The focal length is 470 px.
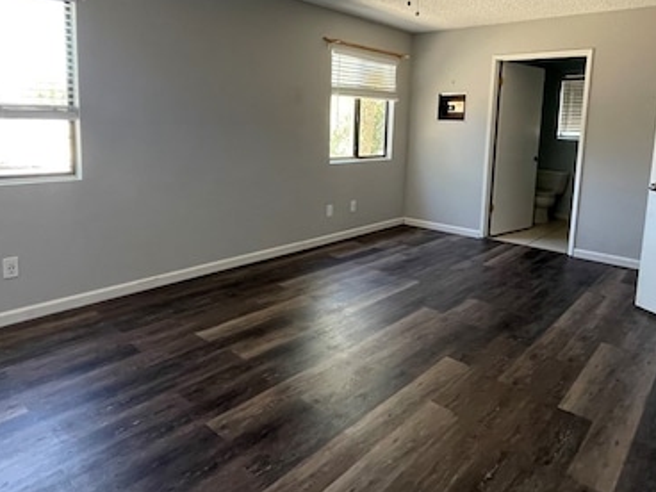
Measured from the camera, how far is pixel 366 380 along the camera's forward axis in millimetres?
2544

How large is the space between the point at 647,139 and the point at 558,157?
7.52 feet

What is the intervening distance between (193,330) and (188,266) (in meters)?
0.99

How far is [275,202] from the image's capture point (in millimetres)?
4447

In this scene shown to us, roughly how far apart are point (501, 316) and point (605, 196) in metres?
2.12

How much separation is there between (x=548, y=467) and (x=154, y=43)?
3.38 metres

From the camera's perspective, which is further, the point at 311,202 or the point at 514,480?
the point at 311,202

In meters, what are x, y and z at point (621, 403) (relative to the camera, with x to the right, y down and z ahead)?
(1.42, 0.74, 2.39)

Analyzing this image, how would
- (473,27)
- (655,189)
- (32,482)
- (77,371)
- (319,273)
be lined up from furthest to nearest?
1. (473,27)
2. (319,273)
3. (655,189)
4. (77,371)
5. (32,482)

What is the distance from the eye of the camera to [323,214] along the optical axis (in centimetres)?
499

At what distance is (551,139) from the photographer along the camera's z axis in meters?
6.44

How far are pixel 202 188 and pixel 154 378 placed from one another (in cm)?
175

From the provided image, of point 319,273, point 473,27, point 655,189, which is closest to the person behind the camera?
point 655,189

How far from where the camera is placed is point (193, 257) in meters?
3.91

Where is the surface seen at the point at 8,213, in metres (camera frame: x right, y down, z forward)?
(-1.93, -0.22, 2.85)

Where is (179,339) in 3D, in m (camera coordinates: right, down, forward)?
(-0.88, 0.53, 2.91)

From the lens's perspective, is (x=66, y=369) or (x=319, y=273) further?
(x=319, y=273)

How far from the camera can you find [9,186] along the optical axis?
283cm

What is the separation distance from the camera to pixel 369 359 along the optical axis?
9.04 feet

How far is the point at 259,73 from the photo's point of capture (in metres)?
3.97

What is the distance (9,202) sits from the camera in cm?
285

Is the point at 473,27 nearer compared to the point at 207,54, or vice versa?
the point at 207,54

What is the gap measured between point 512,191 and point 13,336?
504cm
